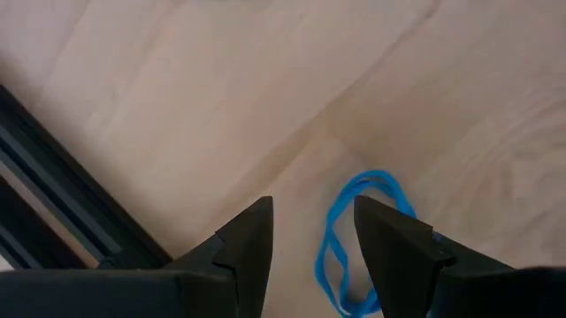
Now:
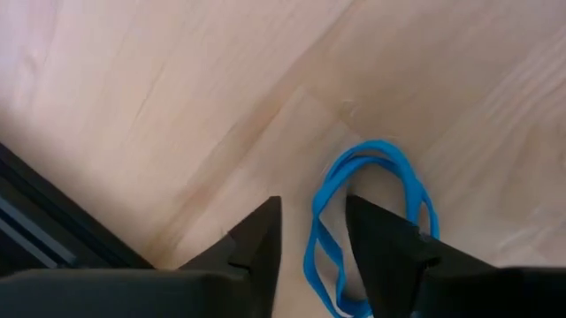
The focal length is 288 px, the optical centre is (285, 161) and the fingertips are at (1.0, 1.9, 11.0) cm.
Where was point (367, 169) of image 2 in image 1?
[370, 192]
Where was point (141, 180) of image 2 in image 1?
[183, 194]
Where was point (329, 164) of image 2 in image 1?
[341, 187]
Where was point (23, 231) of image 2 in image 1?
[80, 225]
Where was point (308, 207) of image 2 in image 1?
[323, 220]
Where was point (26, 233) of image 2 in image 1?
[82, 227]
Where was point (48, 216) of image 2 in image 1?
[102, 215]
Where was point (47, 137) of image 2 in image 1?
[109, 154]
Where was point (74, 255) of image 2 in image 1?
[120, 248]
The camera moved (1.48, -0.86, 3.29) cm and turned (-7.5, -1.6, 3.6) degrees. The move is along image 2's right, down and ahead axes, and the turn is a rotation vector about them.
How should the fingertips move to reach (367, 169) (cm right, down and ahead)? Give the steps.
In image 1: (370, 192)
Lens distortion: small
Without the rotation = (370, 192) rotated by (7.5, 1.6, -3.6) degrees = (379, 149)
Disparity in y = 149 - 169 = -20 px
Pixels from centre = 149 - 161 = -12 px
Depth = (focal length · move down - pixels from centre · move ahead) / disparity = (288 · (-0.86) - (-12) · 3.29) / (-20) = (-247.68 - (-39.48)) / (-20) = -208.2 / (-20) = 10.4 cm
Right of the camera = (x - centre x) · depth / focal length = (367 - 285) · 10.4 / 288 = 3.0 cm
Down from the camera = (y - centre y) · depth / focal length = (169 - 161) · 10.4 / 288 = 0.3 cm
Offset = (right, down, depth) - fingertips = (3.0, 0.3, 10.4) - (1.0, 1.9, 11.0) = (2.0, -1.6, -0.6) cm
Between the fingers? maybe
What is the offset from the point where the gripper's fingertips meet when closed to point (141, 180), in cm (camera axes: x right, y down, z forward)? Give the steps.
In image 1: (183, 194)
Lens distortion: small
Without the rotation = (183, 194) rotated by (7.5, 1.6, -3.6) degrees = (194, 162)
Disparity in x = 194 - 141 = 53 px
Pixels from centre = 194 - 285 = -91 px
Depth = (focal length · move right - pixels from centre · move ahead) / disparity = (288 · 1.48 - (-91) · 3.29) / 53 = (426.24 - (-299.39)) / 53 = 725.63 / 53 = 13.7 cm
Right of the camera = (x - centre x) · depth / focal length = (141 - 285) · 13.7 / 288 = -6.8 cm
Down from the camera = (y - centre y) · depth / focal length = (180 - 161) · 13.7 / 288 = 0.9 cm
Offset = (right, down, depth) - fingertips = (-6.8, 0.9, 13.7) - (1.0, 1.9, 11.0) = (-7.8, -1.0, 2.7) cm
Between the fingers? no
